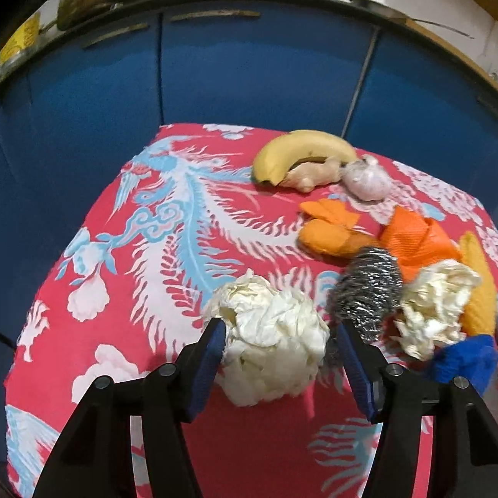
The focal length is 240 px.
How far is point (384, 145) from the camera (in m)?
0.460
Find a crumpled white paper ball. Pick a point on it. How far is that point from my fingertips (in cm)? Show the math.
Where the fingertips would meet: pixel (283, 323), depth ≈ 13.1 cm
Crumpled white paper ball: pixel (274, 345), depth ≈ 10.6 cm
Forward = object depth - fingertip depth = 10.6 - 13.1 = -2.5 cm
Right of the fingertips ≈ -0.4 cm
Down from the fingertips ≈ 0.4 cm
Distance = √(forward² + right² + down²) = √((-2.5)² + (-0.4)² + 0.4²) = 2.6 cm
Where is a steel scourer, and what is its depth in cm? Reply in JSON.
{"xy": [369, 291], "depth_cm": 12.9}
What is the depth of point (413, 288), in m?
0.129
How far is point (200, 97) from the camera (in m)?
0.345
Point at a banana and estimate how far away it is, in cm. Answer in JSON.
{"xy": [300, 153], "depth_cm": 23.7}
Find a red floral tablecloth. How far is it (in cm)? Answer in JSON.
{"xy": [136, 268], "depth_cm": 14.8}
